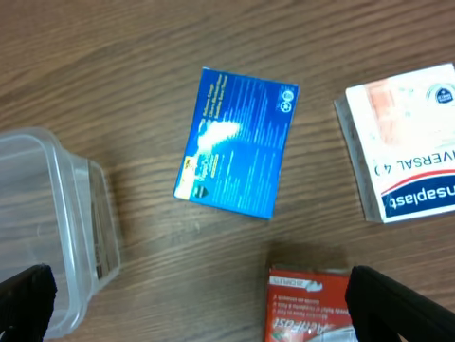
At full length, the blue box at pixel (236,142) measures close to 111 millimeters.
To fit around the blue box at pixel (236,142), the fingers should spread 77 millimeters.
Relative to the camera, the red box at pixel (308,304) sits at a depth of 230 millimeters.
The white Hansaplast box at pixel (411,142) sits 229 millimeters from the camera.
